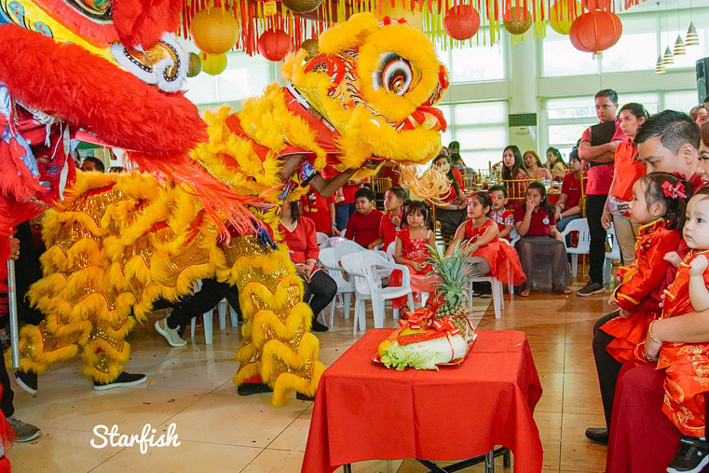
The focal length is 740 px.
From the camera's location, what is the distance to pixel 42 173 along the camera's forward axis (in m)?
1.74

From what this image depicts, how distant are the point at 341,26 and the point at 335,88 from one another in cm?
27

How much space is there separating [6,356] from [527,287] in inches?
167

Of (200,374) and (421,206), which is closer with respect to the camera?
(200,374)

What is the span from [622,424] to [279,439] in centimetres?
157

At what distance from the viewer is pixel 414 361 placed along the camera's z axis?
2273 mm

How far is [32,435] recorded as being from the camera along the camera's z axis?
10.5 feet

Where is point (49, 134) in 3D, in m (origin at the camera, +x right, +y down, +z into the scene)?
(-0.70, -0.23, 1.68)

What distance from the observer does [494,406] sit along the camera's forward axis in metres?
2.17

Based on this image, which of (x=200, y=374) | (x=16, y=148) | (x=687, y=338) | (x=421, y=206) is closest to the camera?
(x=16, y=148)

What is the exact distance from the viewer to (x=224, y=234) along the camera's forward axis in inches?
116

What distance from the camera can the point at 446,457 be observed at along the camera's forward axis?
7.17 ft

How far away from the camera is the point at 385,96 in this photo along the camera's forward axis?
3.27 metres

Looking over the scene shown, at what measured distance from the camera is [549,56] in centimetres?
1562

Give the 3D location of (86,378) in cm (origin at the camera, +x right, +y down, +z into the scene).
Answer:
(-151, 79, 415)

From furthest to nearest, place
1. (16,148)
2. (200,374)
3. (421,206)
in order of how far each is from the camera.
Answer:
(421,206)
(200,374)
(16,148)

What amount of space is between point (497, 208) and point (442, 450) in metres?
4.48

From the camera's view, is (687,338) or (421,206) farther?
(421,206)

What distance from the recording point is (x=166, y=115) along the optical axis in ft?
5.51

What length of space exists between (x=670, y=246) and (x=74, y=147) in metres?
1.74

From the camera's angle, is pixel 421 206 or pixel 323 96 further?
pixel 421 206

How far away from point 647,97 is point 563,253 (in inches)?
397

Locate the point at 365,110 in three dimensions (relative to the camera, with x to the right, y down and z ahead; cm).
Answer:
(5, -56, 325)
